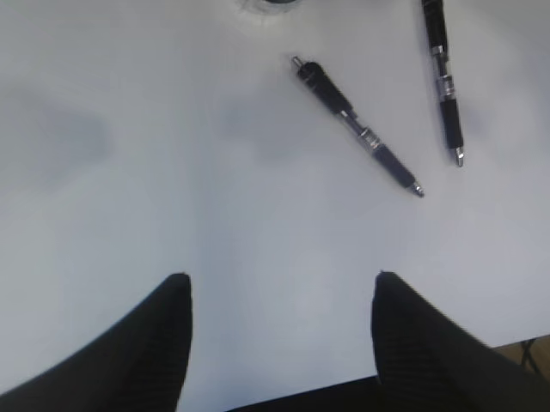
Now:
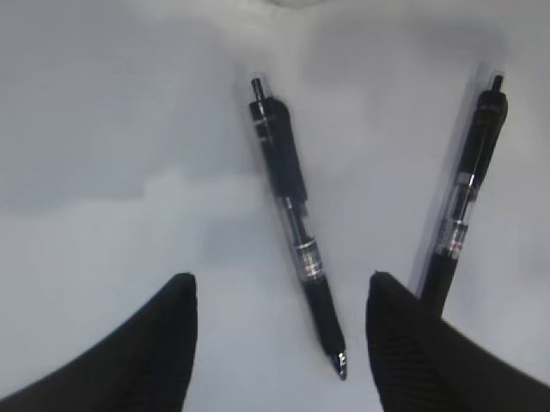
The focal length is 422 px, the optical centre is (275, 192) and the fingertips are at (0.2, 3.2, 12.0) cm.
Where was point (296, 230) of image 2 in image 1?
[355, 127]
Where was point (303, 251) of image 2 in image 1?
[364, 137]
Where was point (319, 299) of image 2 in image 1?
[386, 159]
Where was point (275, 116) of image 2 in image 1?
[314, 71]
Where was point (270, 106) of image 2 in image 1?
[308, 67]
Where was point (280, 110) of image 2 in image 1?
[315, 67]
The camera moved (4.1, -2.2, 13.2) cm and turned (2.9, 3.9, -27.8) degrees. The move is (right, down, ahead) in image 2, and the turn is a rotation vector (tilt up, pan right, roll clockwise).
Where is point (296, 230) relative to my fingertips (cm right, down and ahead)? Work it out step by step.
Match in image 1: (355, 127)
Lens distortion: small
Corrected for the turn = (355, 127) rotated by (-2.9, -3.9, 27.8) degrees = (342, 186)
Shift in x = 342 - 296 = 46 px
Pixels from centre = 342 - 275 = 67 px
Depth = (focal length * move right - pixels from centre * move ahead) / shift = (422 * 4.1 - 67 * 13.2) / 46 = (1730.2 - 884.4) / 46 = 845.8 / 46 = 18.4 cm
Right of the camera = (x - centre x) * depth / focal length = (296 - 275) * 18.4 / 422 = 0.9 cm
Down from the camera = (y - centre y) * depth / focal length = (230 - 192) * 18.4 / 422 = 1.7 cm
Offset = (right, down, depth) - fingertips = (0.9, 1.7, 18.4) - (0.2, 3.2, 12.0) = (0.7, -1.5, 6.4) cm
Would closing now pinch that exact spot? no
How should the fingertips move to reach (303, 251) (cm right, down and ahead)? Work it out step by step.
Match in image 1: (364, 137)
Lens distortion: small
Corrected for the turn = (364, 137) rotated by (-2.9, -3.9, 27.8) degrees = (345, 199)
Shift in y = 199 - 251 = -52 px
Pixels from centre = 199 - 192 = 7 px
Depth = (focal length * move down - pixels from centre * move ahead) / shift = (422 * (-2.2) - 7 * 13.2) / (-52) = (-928.4 - 92.4) / (-52) = -1020.8 / (-52) = 19.6 cm
Right of the camera = (x - centre x) * depth / focal length = (303 - 275) * 19.6 / 422 = 1.3 cm
Down from the camera = (y - centre y) * depth / focal length = (251 - 192) * 19.6 / 422 = 2.7 cm
Offset = (right, down, depth) - fingertips = (1.3, 2.7, 19.6) - (0.2, 3.2, 12.0) = (1.1, -0.5, 7.6) cm
Would closing now pinch that exact spot? no
